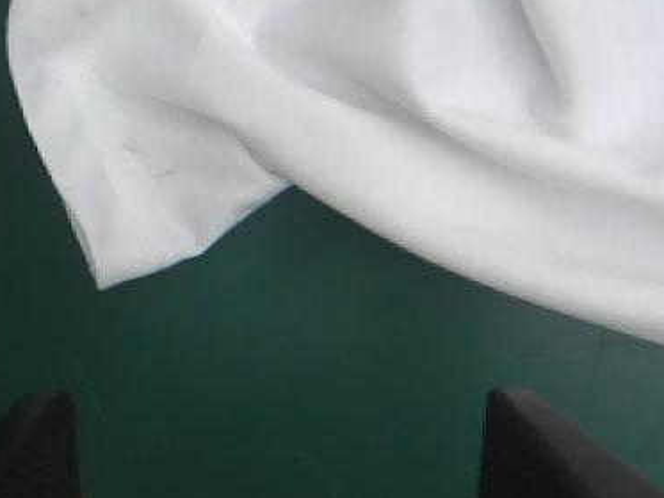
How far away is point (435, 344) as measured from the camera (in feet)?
0.76

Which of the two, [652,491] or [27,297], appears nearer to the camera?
[652,491]

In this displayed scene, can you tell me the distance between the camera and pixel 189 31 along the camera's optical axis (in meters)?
0.22

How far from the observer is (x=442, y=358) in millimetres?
233

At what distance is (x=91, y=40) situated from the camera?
0.720 ft

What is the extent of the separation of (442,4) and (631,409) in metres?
0.11

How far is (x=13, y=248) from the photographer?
0.774ft

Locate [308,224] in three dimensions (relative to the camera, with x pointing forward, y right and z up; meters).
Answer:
(0.228, -0.006, 0.006)

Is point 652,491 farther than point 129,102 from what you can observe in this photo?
No

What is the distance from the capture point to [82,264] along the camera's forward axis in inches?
9.29

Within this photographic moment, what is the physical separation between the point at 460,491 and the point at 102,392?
101mm

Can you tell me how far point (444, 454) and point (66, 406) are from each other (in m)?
0.14

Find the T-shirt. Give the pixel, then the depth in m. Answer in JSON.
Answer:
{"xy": [161, 219], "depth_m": 0.227}

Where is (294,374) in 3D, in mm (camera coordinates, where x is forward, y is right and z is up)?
(237, -10, -34)

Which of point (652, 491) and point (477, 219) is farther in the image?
point (477, 219)

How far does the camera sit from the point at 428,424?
237 mm

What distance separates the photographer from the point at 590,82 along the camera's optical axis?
0.21 m

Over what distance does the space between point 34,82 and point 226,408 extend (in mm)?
100
